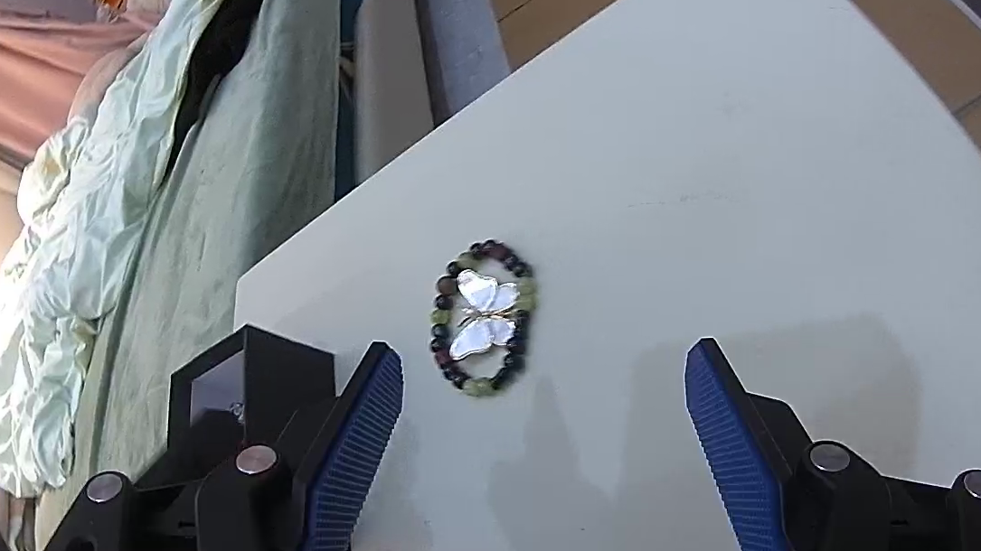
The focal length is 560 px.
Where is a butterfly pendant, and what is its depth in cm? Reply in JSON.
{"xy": [486, 325], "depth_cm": 24.4}
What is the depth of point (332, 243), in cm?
34.4
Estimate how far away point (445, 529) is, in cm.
21.3
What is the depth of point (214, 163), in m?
0.57
